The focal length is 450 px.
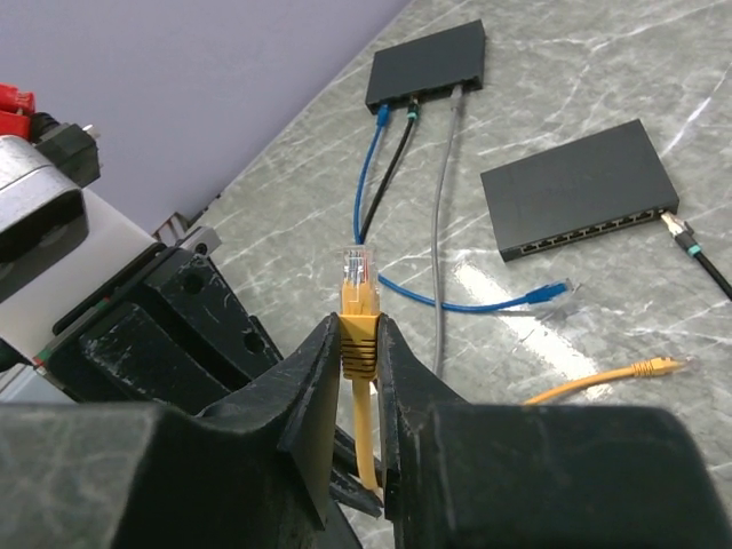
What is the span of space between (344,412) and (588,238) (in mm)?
299

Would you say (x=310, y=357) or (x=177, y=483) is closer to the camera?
(x=177, y=483)

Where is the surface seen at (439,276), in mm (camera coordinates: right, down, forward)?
(70, 4, 486)

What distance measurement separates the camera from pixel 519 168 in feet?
1.533

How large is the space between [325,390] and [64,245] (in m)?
0.110

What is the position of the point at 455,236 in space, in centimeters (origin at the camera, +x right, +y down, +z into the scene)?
(9.0, -4.0, 49.8)

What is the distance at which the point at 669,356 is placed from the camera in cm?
36.2

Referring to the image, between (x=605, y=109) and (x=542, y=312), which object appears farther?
(x=605, y=109)

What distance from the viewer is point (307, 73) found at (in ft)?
2.403

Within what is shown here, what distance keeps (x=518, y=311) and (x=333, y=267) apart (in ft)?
0.759

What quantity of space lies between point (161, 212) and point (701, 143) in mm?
740

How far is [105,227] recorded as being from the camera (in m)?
0.163

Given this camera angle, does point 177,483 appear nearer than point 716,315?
Yes

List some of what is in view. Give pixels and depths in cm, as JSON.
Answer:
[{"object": "plug", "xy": [358, 272], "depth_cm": 14.2}, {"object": "squarer black slab", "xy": [578, 189], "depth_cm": 43.0}]

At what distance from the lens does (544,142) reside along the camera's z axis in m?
0.497

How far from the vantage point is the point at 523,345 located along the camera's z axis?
0.417 m

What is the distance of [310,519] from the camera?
8.4 cm

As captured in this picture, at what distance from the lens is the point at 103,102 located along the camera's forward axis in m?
0.604
